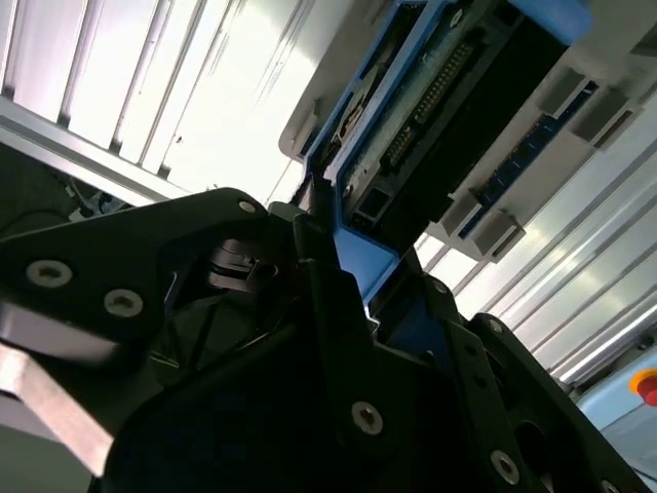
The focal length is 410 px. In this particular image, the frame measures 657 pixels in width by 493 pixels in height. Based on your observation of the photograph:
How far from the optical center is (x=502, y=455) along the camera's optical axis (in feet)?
0.227

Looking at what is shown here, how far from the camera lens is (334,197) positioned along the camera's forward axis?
0.445ft

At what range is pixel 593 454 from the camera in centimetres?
8.4

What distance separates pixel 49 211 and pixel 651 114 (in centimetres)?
144.9

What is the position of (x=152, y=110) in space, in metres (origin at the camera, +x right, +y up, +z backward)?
(-0.130, 0.100, -0.301)

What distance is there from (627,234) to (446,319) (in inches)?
13.47

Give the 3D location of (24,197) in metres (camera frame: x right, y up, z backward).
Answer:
(-0.921, 0.143, -1.227)

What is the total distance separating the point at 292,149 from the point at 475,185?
0.146 meters

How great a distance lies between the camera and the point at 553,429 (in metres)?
0.092

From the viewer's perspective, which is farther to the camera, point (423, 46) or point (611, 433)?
point (611, 433)

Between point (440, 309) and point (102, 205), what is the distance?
1309 millimetres

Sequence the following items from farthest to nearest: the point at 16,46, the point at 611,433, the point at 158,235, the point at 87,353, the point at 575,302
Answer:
1. the point at 611,433
2. the point at 575,302
3. the point at 16,46
4. the point at 158,235
5. the point at 87,353

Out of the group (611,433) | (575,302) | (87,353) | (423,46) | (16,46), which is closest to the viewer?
(87,353)

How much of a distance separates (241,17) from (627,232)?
35.8 centimetres

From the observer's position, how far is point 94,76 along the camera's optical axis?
0.289 metres

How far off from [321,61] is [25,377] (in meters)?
0.267

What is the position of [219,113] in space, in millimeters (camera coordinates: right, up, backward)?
(-80, 98, -303)

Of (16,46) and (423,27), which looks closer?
(423,27)

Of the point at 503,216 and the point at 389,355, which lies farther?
the point at 503,216

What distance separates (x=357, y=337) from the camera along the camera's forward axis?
0.079m

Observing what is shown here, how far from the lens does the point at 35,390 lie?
2.38 inches

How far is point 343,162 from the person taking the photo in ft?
0.477

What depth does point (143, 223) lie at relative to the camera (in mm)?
84
